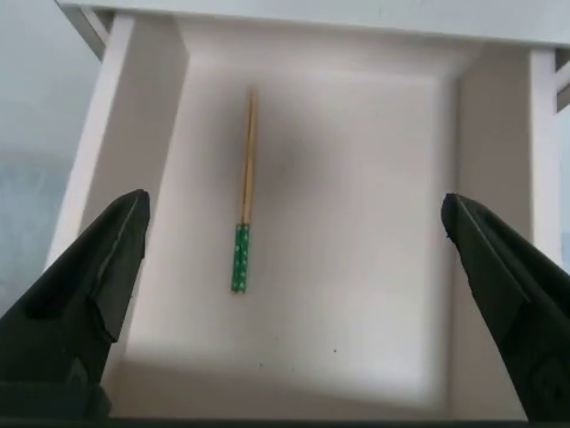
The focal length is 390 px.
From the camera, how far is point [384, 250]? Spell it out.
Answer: Forty-two centimetres.
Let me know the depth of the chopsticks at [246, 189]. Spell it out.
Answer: Forty-three centimetres.
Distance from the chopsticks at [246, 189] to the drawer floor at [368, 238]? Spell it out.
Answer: Fourteen centimetres.
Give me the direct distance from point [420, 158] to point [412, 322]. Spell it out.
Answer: Seventeen centimetres.
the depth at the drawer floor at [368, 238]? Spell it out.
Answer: Forty-two centimetres.
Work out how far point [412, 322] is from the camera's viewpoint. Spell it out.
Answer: Forty centimetres.
